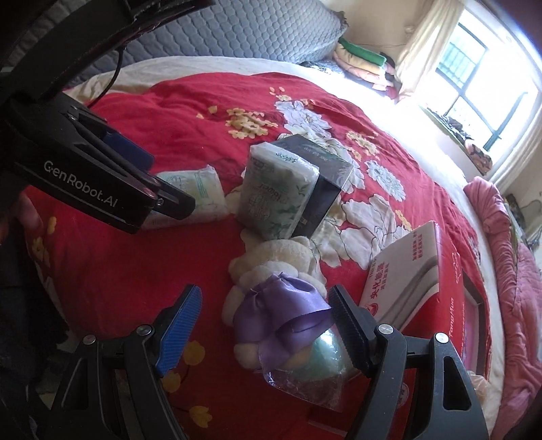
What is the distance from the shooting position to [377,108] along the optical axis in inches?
32.84

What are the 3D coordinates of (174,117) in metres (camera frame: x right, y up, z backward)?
(-0.128, 0.158, -0.238)

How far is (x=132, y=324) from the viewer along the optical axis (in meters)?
0.111

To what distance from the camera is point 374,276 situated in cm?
17.7

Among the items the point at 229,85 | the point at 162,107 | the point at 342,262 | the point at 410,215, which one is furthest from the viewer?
the point at 229,85

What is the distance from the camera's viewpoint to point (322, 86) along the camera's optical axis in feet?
2.197

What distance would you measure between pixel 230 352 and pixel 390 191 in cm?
35.7

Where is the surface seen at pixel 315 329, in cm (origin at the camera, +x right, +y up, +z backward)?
(2.4, -4.8, -9.3)

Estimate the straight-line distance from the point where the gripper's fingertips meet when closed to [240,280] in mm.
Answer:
19

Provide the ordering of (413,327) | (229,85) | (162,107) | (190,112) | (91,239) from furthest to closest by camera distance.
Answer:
(229,85), (190,112), (162,107), (91,239), (413,327)

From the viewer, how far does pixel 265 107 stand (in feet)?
1.174

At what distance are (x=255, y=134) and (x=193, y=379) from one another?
0.294 meters

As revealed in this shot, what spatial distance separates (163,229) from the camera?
16.0cm

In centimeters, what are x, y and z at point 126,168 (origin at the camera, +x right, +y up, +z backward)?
(-6.5, 2.9, -7.8)

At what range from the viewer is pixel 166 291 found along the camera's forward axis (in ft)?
0.438

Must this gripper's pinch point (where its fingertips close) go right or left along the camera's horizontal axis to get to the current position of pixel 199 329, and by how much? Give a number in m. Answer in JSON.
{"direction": "left", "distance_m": 0.046}

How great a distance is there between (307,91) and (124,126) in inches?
19.34

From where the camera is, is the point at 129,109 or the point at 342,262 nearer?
the point at 342,262

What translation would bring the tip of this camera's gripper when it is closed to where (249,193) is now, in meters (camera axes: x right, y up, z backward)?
(-0.015, 0.067, -0.036)

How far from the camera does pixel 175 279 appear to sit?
0.465 ft

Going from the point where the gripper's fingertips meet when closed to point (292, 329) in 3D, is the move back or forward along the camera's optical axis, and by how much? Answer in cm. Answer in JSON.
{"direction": "back", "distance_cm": 4.0}

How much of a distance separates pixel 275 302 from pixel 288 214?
3.10 inches

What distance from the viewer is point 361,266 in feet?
0.647

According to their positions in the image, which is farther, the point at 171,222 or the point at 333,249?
the point at 333,249

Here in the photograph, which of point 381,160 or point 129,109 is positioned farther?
point 381,160

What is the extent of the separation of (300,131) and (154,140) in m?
0.250

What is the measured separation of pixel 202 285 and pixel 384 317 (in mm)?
137
